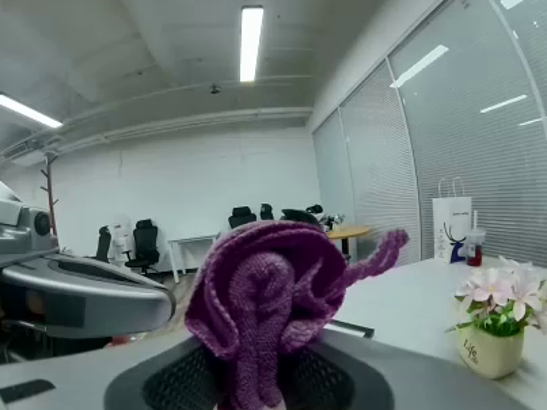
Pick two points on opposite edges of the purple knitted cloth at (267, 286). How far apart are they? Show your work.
Physical size ≈ 5.8 cm
Opposite edges: (217, 245), (321, 330)
Size in the image = √((321 - 217)² + (330 - 245)²) = 134 px
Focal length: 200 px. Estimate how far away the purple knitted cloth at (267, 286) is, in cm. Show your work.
Depth = focal length × physical size / size in the image = 200 × 5.8 / 134 = 8.7 cm
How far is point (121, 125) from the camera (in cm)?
338.9
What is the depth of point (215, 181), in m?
3.85
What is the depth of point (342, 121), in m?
2.56
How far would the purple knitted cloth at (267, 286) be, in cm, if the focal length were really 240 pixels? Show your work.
Depth = focal length × physical size / size in the image = 240 × 5.8 / 134 = 10.4 cm
